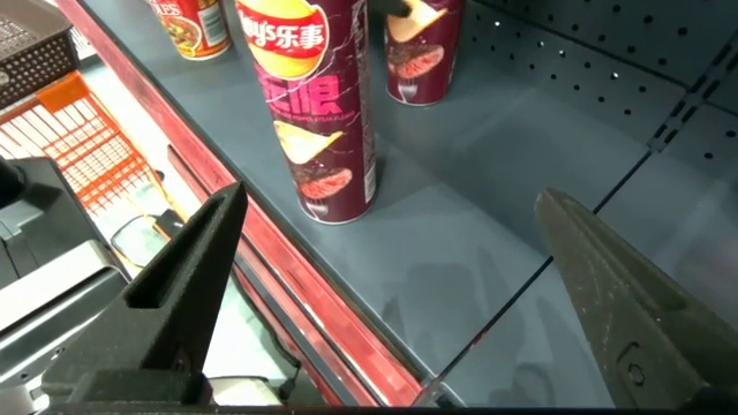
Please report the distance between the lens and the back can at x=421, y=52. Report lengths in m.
Around 0.338 m.
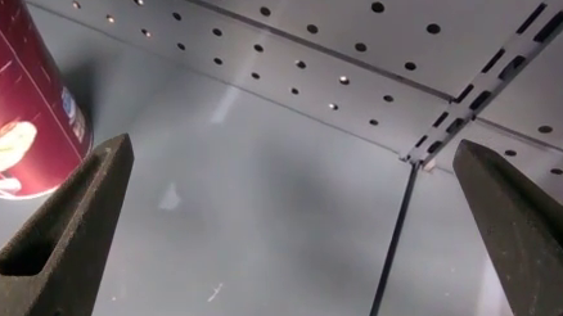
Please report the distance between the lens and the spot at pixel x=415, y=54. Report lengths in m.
Around 0.204 m.
